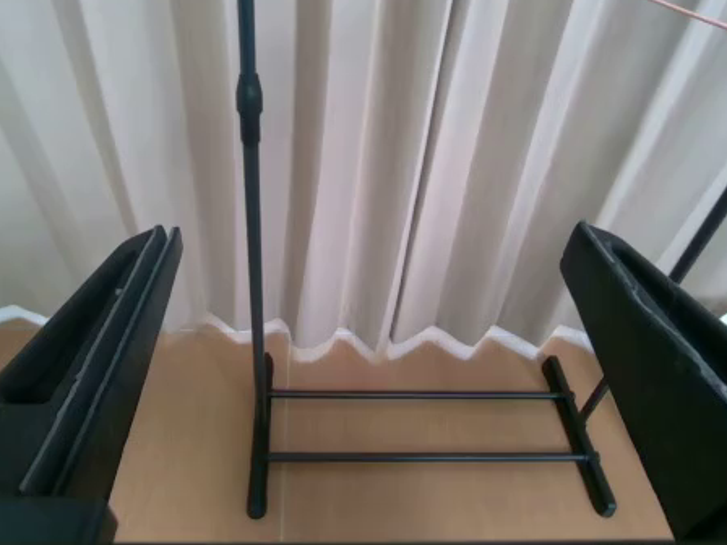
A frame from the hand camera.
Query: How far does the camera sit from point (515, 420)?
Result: The camera is 131.7 cm from point (515, 420).
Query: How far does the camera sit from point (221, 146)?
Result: The camera is 101.5 cm from point (221, 146).
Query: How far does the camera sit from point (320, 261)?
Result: The camera is 120.0 cm from point (320, 261).
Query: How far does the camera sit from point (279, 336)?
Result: The camera is 142.0 cm from point (279, 336).
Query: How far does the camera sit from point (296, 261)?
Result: The camera is 120.8 cm from point (296, 261).
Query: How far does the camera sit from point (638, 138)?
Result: The camera is 104.6 cm from point (638, 138).
